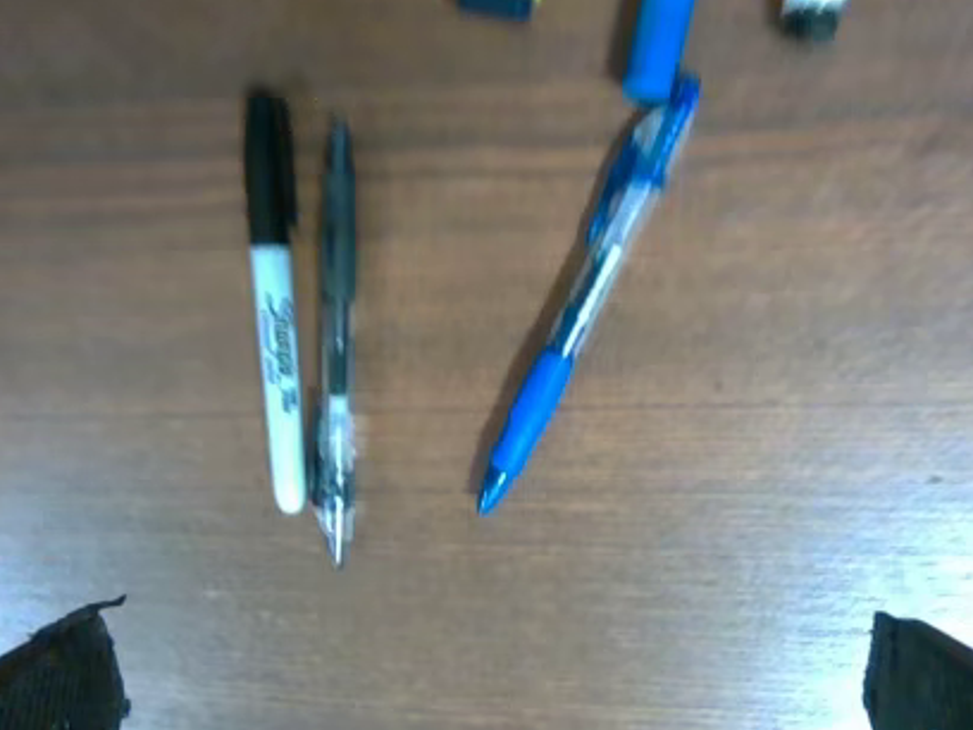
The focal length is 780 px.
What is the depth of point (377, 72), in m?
0.24
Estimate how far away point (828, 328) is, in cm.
23.1
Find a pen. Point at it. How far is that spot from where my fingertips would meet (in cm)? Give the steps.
Where the fingertips would meet: pixel (499, 656), depth ≈ 9.5 cm
Pen: pixel (637, 172), depth ≈ 22.6 cm
Forward = object depth - fingertip depth = 22.6 - 9.5 = 13.1 cm
Right of the fingertips ≈ 4.0 cm
Down from the fingertips ≈ -9.3 cm
Distance = √(forward² + right² + down²) = √(13.1² + 4.0² + (-9.3)²) = 16.6 cm
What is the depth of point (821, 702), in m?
0.24
